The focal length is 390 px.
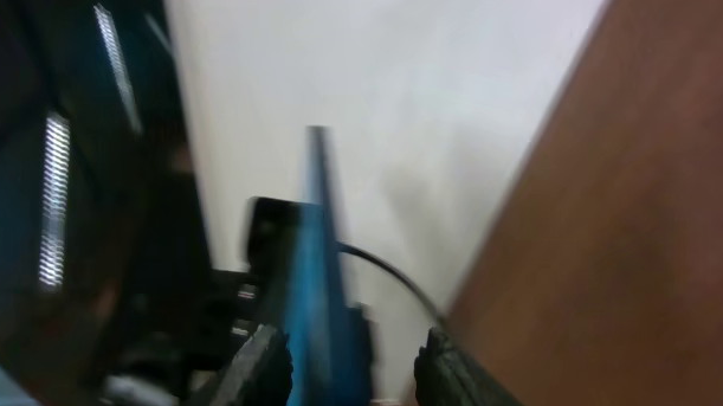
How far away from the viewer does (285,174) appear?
18.04 inches

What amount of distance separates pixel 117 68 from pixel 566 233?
1595 millimetres

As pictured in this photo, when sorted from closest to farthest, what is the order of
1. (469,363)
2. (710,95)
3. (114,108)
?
(469,363), (710,95), (114,108)

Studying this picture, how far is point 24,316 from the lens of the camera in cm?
147.3

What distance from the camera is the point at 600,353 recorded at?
353 mm

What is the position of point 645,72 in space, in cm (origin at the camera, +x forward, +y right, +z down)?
(31.6, 23.4, -10.7)

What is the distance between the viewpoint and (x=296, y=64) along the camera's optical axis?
371 mm

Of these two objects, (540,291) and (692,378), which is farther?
(540,291)

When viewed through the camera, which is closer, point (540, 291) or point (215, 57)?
point (215, 57)

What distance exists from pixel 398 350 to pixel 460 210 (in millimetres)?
389

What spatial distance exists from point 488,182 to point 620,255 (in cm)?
18.6

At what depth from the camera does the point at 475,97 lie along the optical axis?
0.411m

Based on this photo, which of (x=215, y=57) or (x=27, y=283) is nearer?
(x=215, y=57)

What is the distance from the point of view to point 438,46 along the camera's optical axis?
0.371 metres

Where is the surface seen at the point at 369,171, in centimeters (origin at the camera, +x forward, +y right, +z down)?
(46.6, 1.0, -3.9)

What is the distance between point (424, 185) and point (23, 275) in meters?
1.774

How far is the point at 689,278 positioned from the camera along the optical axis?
0.275 meters

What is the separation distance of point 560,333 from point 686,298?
150 mm

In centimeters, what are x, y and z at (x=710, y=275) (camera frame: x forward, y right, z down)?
(26.2, 23.8, 4.9)

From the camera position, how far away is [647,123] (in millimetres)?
312

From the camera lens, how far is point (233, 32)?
0.346 m

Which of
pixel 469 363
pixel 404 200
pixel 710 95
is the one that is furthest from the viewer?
pixel 404 200

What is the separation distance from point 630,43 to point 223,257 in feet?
1.723
